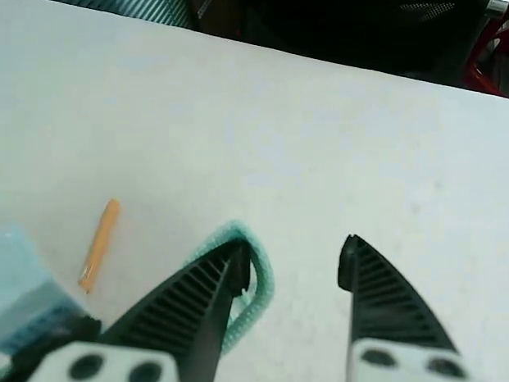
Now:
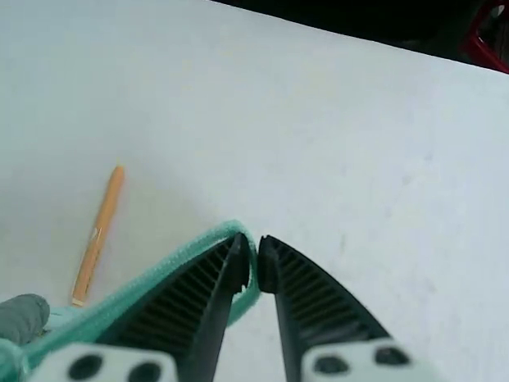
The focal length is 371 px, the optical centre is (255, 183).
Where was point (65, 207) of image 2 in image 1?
[57, 243]
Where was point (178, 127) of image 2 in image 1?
[177, 158]
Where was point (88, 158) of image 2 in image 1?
[84, 191]
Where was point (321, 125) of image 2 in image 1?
[325, 153]
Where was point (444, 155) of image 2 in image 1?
[456, 183]
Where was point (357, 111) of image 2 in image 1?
[362, 139]
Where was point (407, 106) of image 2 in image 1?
[413, 134]
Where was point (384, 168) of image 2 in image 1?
[393, 197]
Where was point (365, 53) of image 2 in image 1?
[367, 82]
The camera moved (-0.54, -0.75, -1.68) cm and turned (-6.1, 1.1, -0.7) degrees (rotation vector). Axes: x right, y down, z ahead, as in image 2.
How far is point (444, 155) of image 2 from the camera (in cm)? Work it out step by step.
Match in image 1: (456, 183)
Lens distortion: small
With the camera's turn undone = (456, 183) rotated by (6.1, -1.1, 0.7) degrees = (448, 146)
Shift in y = 146 − 155 = -9 px, too small to triangulate
Depth by eye ≈ 35.7 cm
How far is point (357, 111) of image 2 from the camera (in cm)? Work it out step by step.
Match in image 1: (362, 139)
Lens distortion: small
With the camera's turn undone = (362, 139) rotated by (6.1, -1.1, 0.7) degrees = (357, 100)
Shift in y = 100 − 111 = -11 px
Pixels from centre = 100 − 183 = -83 px
Depth = (focal length × move down − pixels from centre × move ahead) / shift = (371 × (-0.75) − (-83) × (-1.68)) / (-11) = (-278.25 − 139.44) / (-11) = -417.69 / (-11) = 38.0 cm
